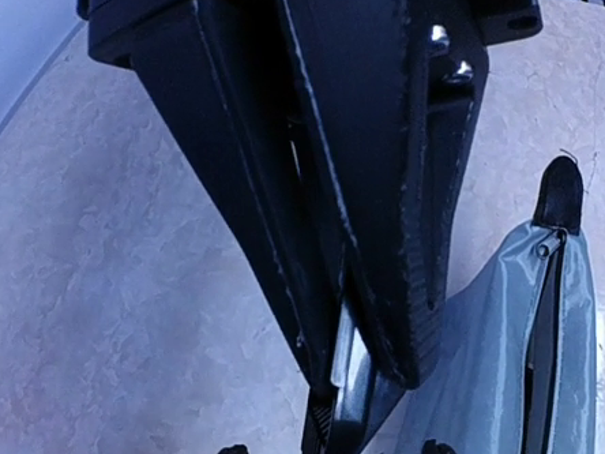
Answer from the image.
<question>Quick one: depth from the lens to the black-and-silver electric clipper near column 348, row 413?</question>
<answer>I'd estimate 8.6 centimeters.</answer>
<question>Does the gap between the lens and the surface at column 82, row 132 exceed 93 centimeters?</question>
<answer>no</answer>
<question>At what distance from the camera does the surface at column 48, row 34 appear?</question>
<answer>Close to 55.8 centimeters.</answer>
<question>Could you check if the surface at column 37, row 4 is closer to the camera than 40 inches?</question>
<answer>yes</answer>
